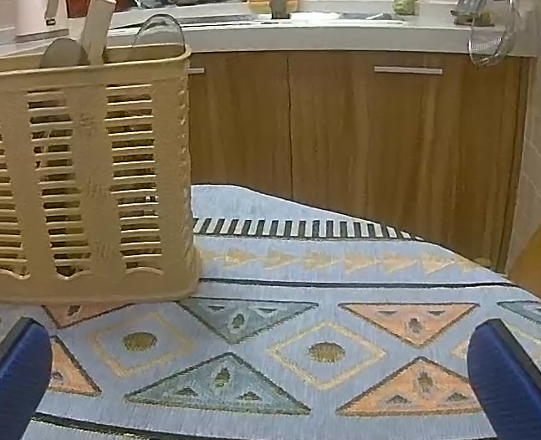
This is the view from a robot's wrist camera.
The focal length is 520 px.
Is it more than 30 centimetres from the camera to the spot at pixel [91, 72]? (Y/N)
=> N
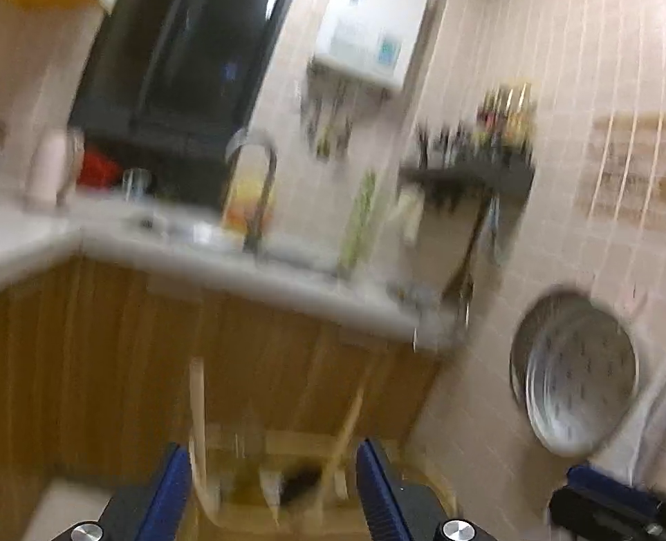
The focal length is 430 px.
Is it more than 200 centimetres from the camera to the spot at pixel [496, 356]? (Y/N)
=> N
